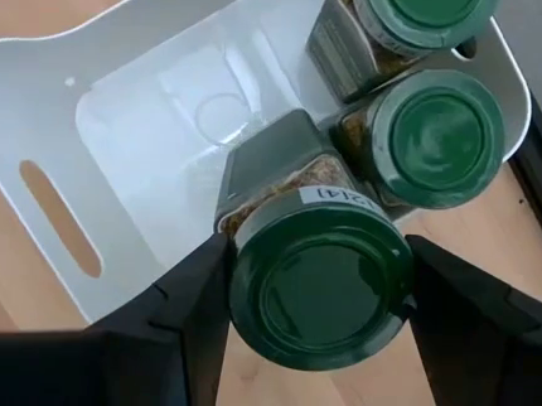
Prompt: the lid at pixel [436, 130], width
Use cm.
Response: approximately 4.3 cm

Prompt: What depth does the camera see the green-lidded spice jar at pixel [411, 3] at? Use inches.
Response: approximately 5.0 in

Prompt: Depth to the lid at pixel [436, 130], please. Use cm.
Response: approximately 13.0 cm

